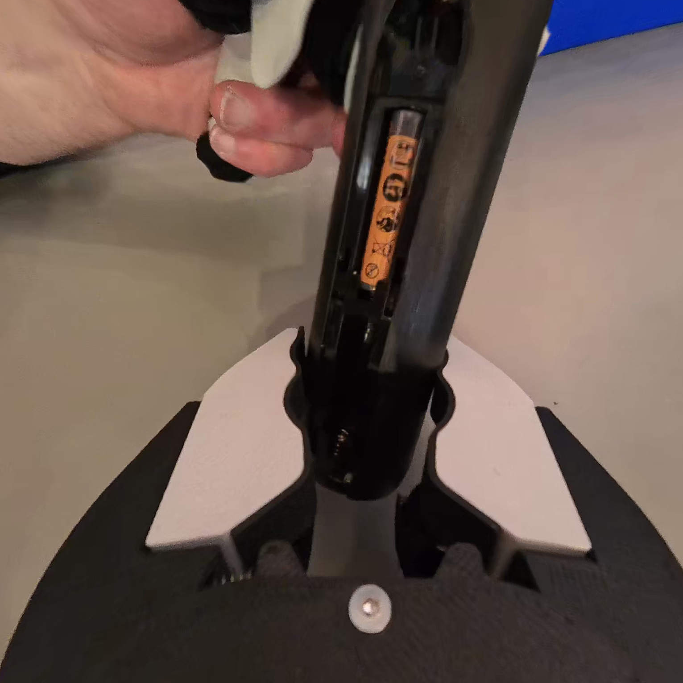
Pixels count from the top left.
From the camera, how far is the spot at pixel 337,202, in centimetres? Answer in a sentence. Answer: The estimated depth of the spot at pixel 337,202 from the camera is 9.3 cm.
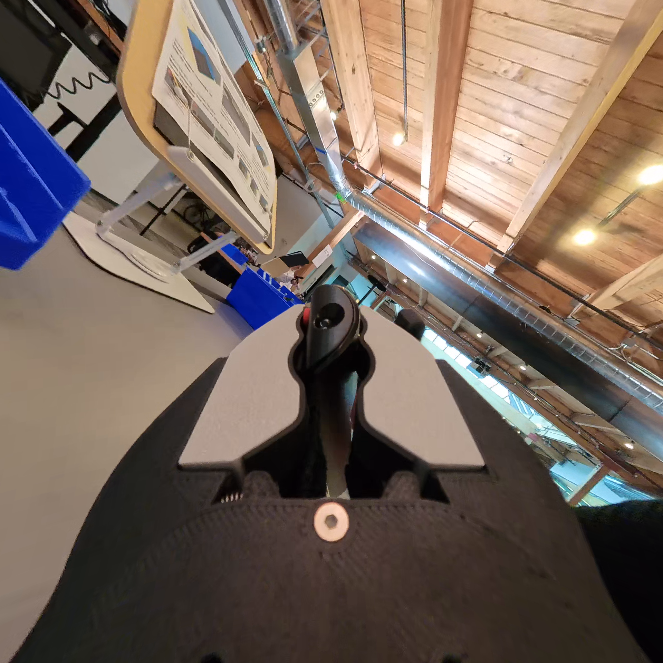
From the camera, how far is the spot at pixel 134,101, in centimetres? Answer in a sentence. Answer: The estimated depth of the spot at pixel 134,101 from the camera is 30.7 cm.
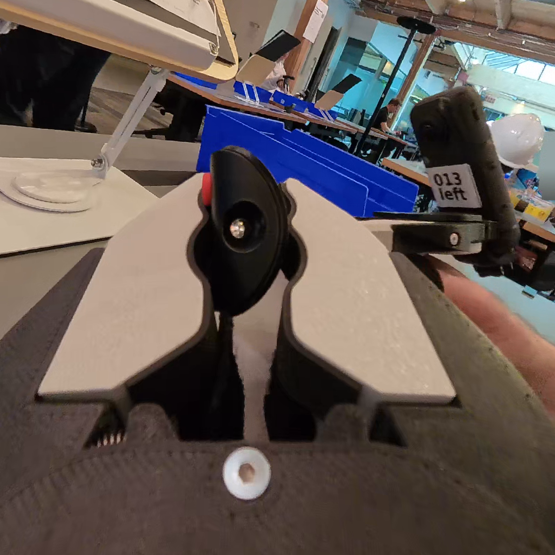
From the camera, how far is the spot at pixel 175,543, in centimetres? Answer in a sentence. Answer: The estimated depth of the spot at pixel 175,543 from the camera is 4.8 cm.
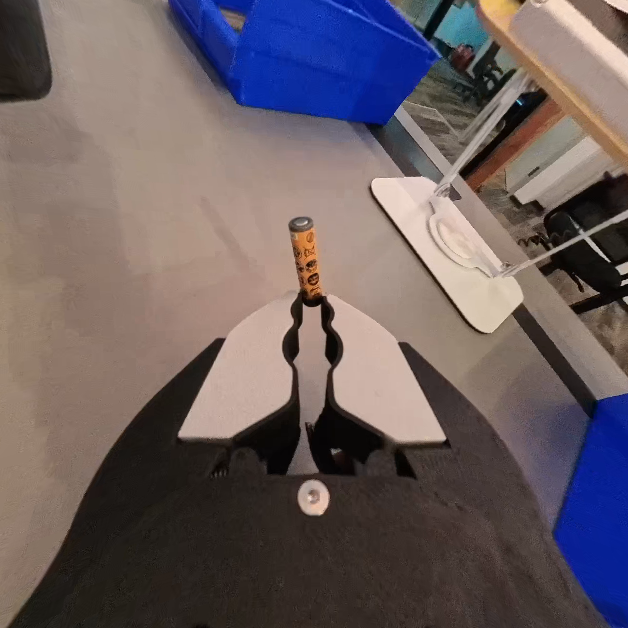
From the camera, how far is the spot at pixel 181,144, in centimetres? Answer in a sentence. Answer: The estimated depth of the spot at pixel 181,144 from the camera is 21.9 cm.
